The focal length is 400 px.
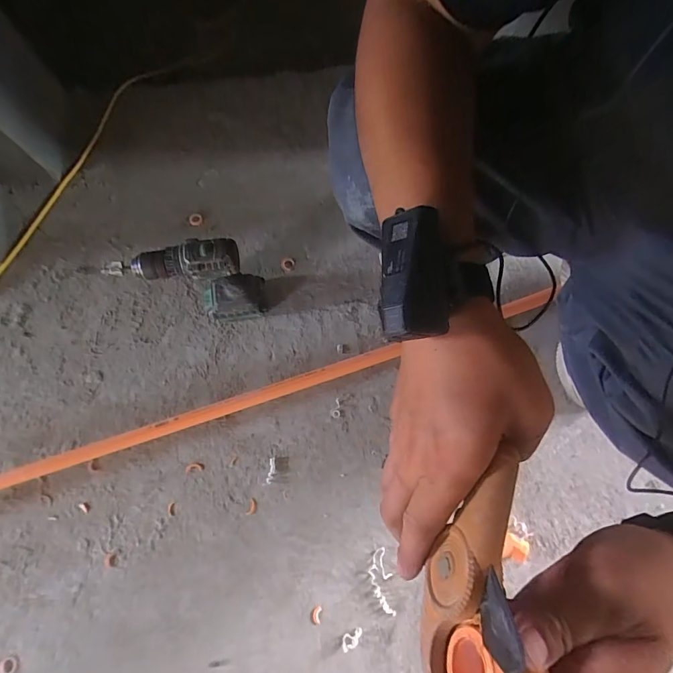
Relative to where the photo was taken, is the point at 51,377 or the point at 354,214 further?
the point at 51,377

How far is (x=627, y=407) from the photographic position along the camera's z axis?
42.0 cm

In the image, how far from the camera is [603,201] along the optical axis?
0.47 m

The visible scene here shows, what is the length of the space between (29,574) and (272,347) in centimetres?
55.6

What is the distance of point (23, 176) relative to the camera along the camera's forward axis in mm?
779

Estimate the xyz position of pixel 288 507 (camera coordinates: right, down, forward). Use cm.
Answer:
(-8.3, 29.6, 69.2)

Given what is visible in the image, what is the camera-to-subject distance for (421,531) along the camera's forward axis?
23.6cm

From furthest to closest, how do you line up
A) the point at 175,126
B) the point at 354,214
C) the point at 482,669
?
the point at 175,126
the point at 354,214
the point at 482,669

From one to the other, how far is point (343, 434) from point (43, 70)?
1004 millimetres

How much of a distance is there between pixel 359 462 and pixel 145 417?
0.40 metres

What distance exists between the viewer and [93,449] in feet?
2.28

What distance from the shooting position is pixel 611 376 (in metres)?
0.44

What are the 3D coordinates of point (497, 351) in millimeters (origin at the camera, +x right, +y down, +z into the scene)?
(90, 8, 222)

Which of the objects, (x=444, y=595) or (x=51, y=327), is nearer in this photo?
(x=444, y=595)

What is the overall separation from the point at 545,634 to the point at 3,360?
3.060ft

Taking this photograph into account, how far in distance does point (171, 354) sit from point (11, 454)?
329mm

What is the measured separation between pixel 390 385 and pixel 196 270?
1.293 ft

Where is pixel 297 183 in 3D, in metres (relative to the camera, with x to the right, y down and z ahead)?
(-0.078, -0.311, 0.811)

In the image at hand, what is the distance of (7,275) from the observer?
790 millimetres

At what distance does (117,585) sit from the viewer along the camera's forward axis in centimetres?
66.5

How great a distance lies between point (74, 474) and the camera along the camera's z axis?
710 millimetres

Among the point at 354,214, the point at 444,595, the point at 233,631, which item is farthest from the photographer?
the point at 233,631

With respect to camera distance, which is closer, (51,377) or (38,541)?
(38,541)
